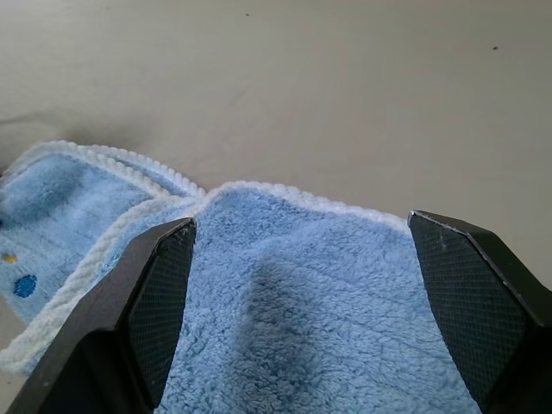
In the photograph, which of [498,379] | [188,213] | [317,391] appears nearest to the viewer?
[498,379]

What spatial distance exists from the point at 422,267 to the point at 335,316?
33 mm

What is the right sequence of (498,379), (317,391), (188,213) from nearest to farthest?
1. (498,379)
2. (317,391)
3. (188,213)

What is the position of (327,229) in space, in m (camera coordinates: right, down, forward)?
(0.021, 0.009, 0.128)

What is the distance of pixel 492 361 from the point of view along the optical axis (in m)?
0.066

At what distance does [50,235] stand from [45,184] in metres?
0.034

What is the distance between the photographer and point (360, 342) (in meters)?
0.106

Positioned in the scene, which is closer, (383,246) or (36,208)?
(383,246)

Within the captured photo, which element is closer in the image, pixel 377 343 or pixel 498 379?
pixel 498 379

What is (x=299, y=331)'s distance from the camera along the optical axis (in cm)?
10.9

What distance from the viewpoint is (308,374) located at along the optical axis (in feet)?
0.336

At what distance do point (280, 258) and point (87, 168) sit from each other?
0.130 m

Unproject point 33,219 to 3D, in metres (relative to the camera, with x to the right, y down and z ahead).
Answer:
(-0.124, 0.007, 0.176)

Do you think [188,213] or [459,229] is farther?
[188,213]

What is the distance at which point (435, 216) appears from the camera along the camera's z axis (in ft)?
0.303

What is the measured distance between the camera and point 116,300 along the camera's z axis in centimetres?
6.1

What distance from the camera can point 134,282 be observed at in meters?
0.064

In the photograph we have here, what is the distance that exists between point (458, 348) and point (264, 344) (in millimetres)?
55

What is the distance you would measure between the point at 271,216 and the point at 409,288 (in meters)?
0.056

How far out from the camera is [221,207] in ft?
0.445

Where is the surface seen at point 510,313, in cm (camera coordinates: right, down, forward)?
(4.4, 2.0, 6.2)

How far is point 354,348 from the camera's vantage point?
0.106 m

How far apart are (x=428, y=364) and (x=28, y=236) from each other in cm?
18.7
